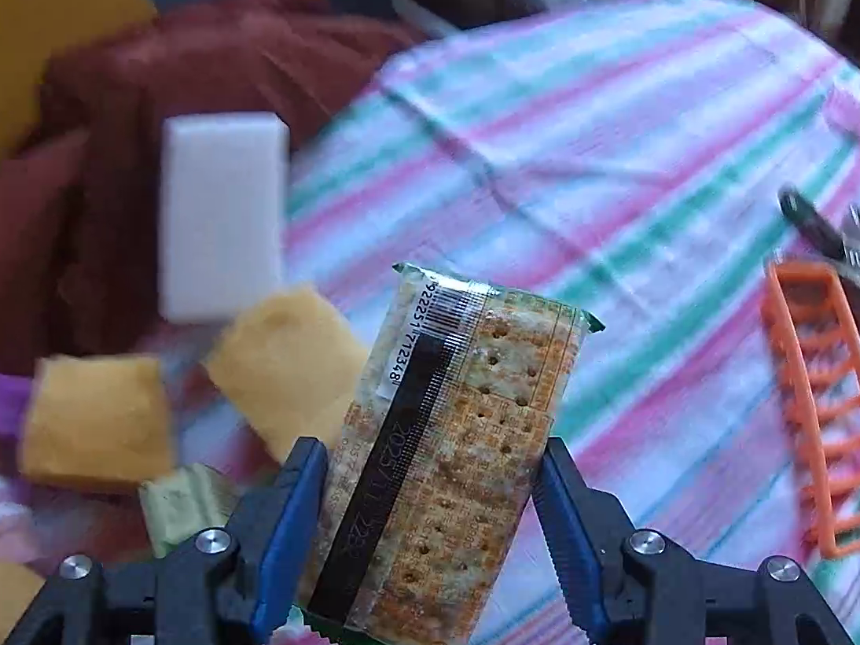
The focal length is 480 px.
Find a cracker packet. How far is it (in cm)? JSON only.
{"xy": [462, 470], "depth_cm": 10.5}
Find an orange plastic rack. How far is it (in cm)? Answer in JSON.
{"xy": [832, 407], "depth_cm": 17.5}
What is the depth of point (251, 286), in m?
0.200
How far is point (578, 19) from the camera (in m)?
0.361
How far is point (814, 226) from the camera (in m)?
0.224
